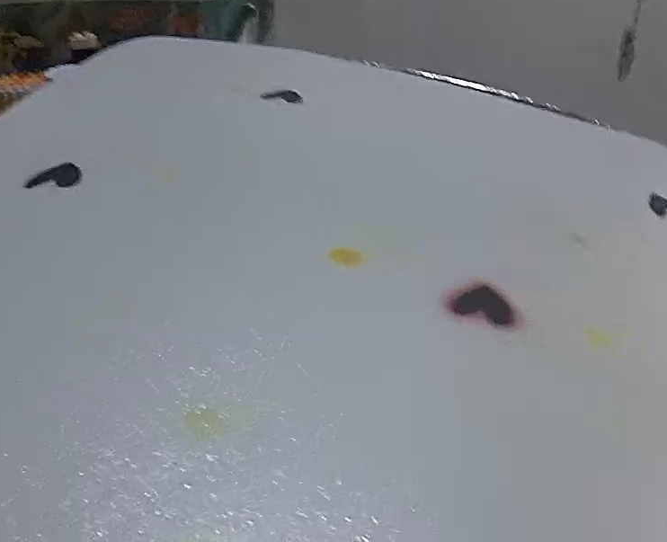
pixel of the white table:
(177, 311)
